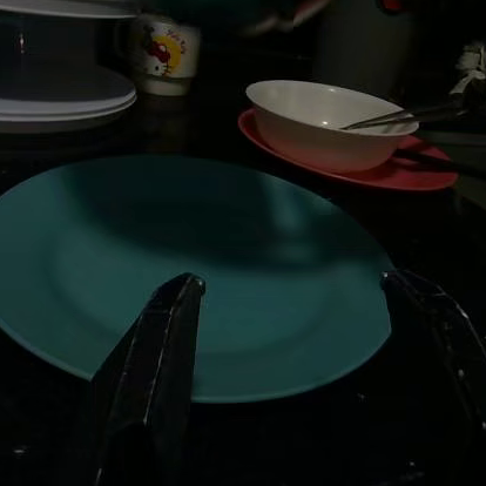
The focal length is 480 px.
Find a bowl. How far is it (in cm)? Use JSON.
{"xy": [317, 114], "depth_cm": 47.1}
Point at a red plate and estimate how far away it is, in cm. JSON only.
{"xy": [403, 174], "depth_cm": 43.3}
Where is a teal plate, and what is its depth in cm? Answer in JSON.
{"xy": [72, 250], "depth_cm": 24.3}
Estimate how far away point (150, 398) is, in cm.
6.9
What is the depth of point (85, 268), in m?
0.23
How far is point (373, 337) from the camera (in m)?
0.21
